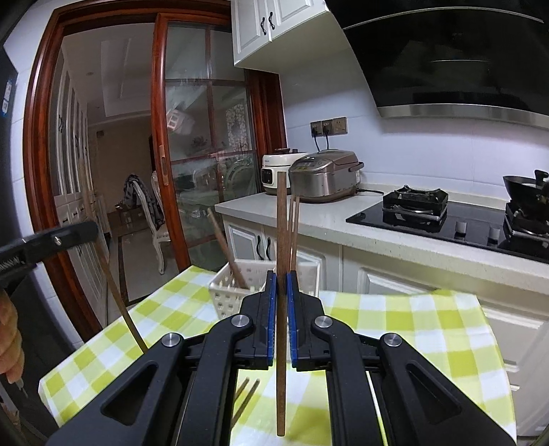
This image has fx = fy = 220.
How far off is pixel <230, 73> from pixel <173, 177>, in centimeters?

80.9 cm

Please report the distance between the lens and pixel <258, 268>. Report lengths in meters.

0.350 m

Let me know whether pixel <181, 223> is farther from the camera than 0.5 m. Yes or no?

yes

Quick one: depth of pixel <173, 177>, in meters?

1.146 m

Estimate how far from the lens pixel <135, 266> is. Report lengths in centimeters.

246.9 cm

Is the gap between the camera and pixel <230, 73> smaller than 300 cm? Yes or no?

yes

